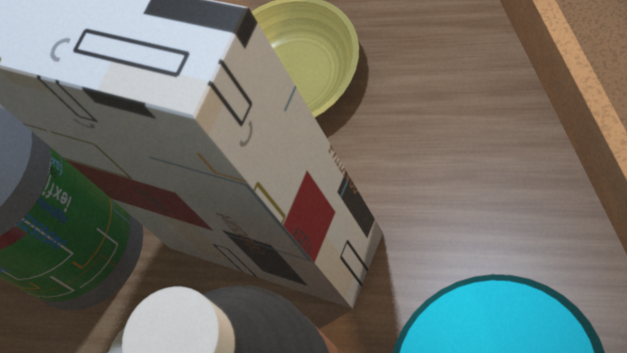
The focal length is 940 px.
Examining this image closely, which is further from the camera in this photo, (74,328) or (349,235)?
(74,328)

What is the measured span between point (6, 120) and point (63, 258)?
7.2 cm

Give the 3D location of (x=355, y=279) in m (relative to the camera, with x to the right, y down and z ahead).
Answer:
(0.019, 0.046, 0.421)

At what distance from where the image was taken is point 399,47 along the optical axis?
1.575 ft

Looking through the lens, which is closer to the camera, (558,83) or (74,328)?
(558,83)

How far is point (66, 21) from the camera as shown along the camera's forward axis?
29.8cm

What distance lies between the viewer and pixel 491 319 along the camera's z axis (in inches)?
14.66

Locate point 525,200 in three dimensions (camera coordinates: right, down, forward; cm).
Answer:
(9.6, 1.1, 42.6)

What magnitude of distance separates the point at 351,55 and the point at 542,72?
9.4cm

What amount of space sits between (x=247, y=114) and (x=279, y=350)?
0.07m

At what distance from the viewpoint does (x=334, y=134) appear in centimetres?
47.0

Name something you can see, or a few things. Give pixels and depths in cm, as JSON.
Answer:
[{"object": "box", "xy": [175, 123], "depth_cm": 27.9}]

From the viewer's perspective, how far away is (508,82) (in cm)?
45.4

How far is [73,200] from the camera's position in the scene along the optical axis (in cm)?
41.4

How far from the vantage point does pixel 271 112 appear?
0.31 meters

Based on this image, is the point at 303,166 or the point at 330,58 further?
the point at 330,58

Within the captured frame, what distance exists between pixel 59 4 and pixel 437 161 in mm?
207

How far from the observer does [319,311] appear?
0.43 metres
